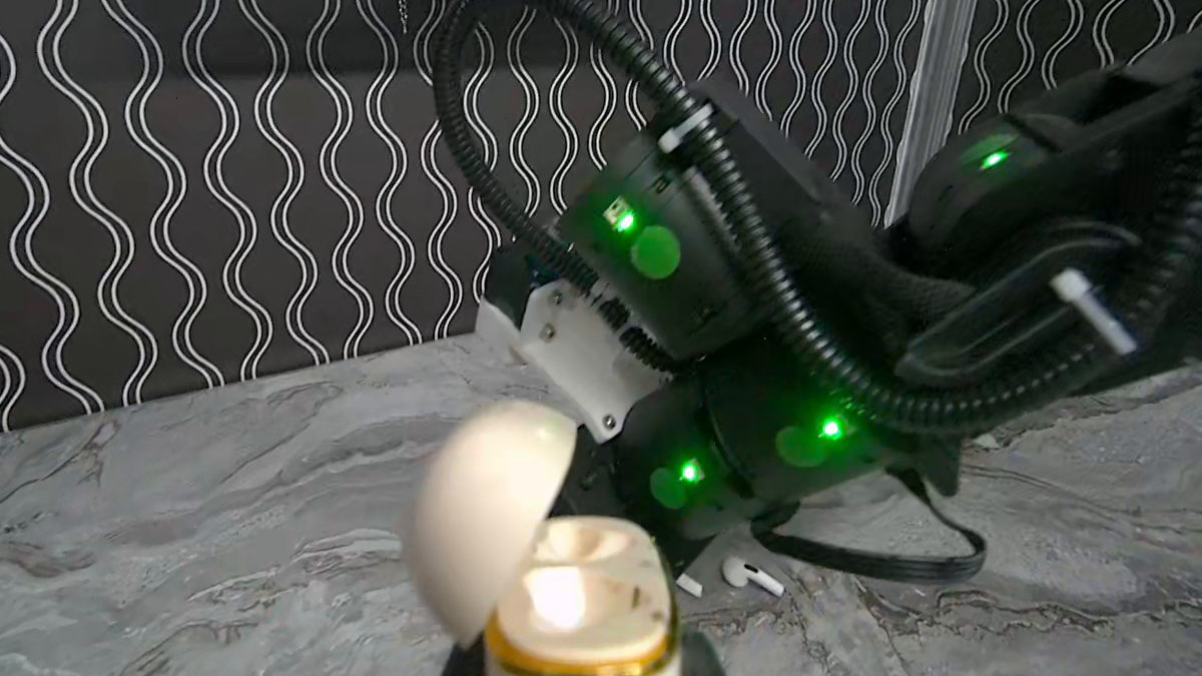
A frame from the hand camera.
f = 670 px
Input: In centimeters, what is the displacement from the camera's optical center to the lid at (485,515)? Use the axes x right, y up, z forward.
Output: (-1.2, -2.2, 7.2)
